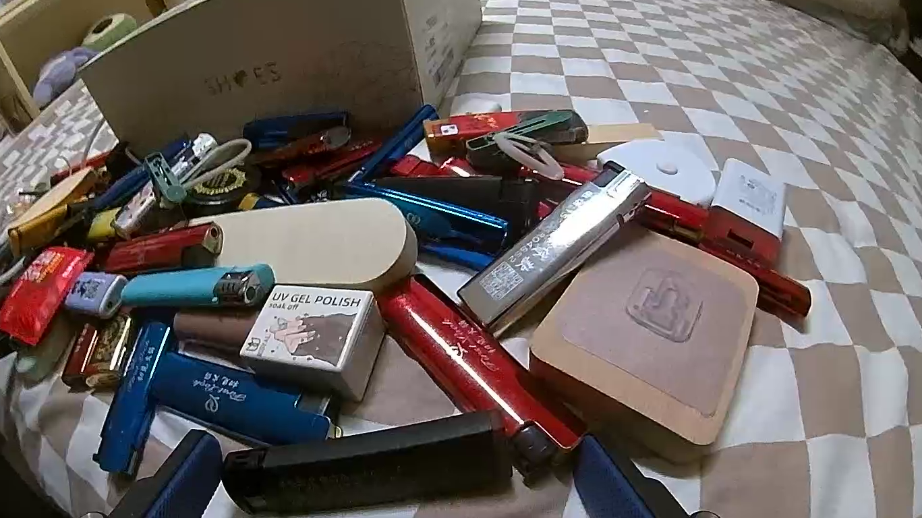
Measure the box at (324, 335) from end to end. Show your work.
Actual size ≈ 4.2 cm
Opposite edges: (258, 315), (378, 352)
Size in pixels = √((378 − 258)² + (352 − 315)²) = 126 px
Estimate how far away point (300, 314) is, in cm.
13.2
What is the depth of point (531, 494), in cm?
10.0
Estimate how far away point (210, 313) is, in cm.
14.5
